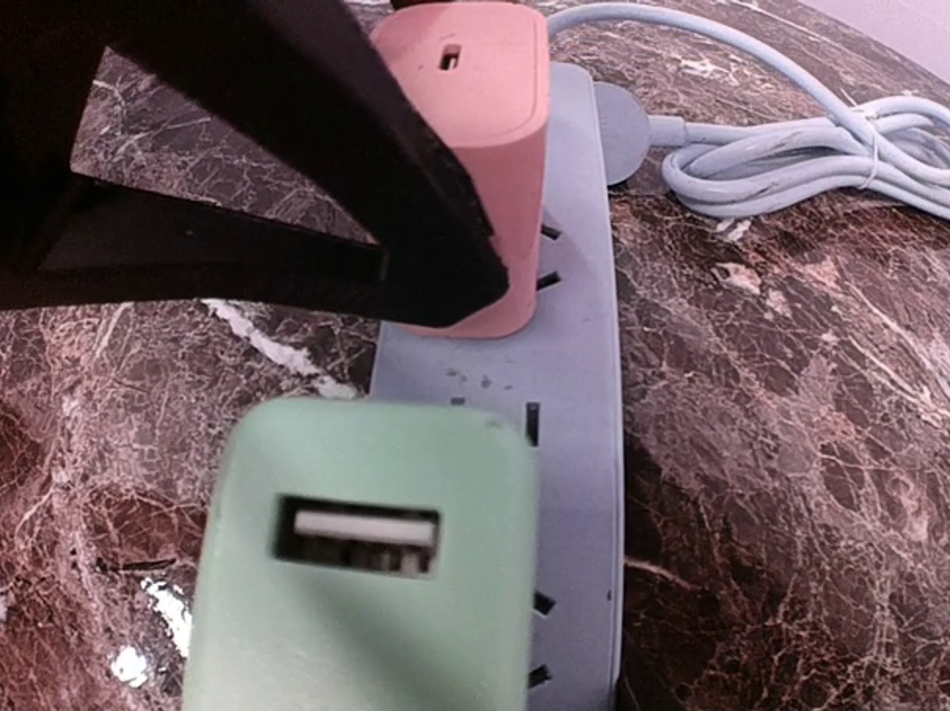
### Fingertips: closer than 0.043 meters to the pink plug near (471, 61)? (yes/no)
no

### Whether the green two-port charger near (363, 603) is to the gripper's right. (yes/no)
no

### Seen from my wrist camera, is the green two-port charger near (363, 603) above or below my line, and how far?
0.045 meters up

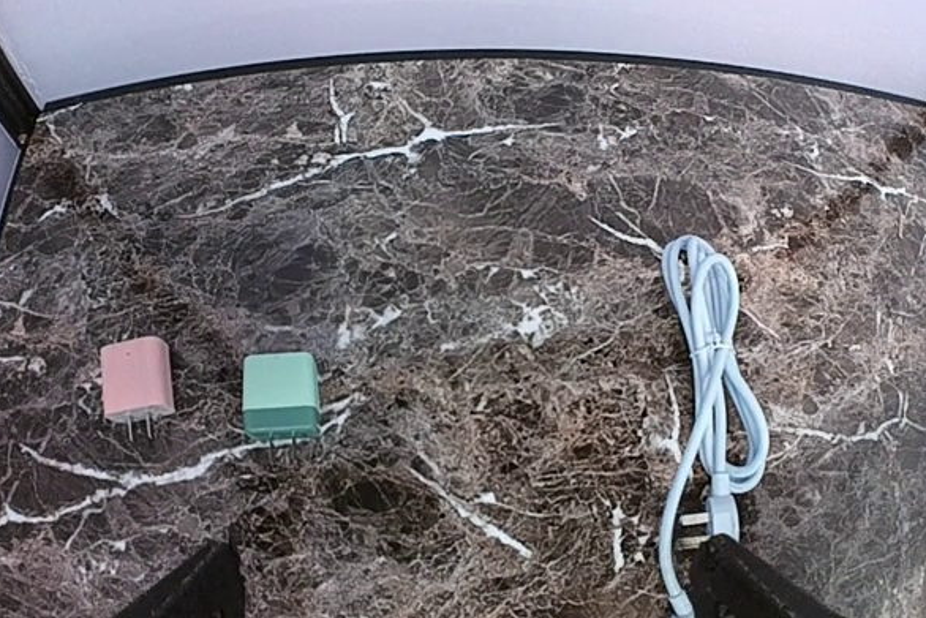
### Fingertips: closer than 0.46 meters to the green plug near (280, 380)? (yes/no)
yes

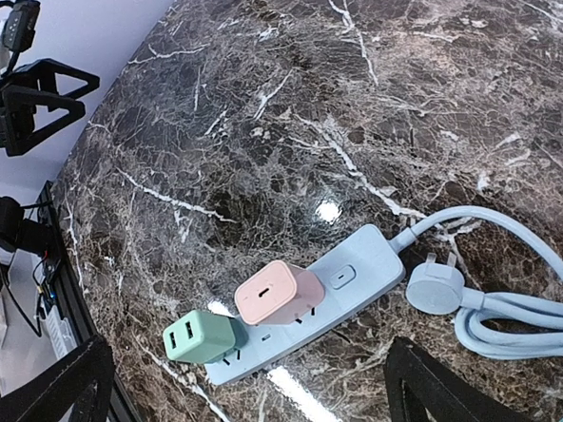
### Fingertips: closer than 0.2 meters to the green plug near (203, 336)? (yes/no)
yes

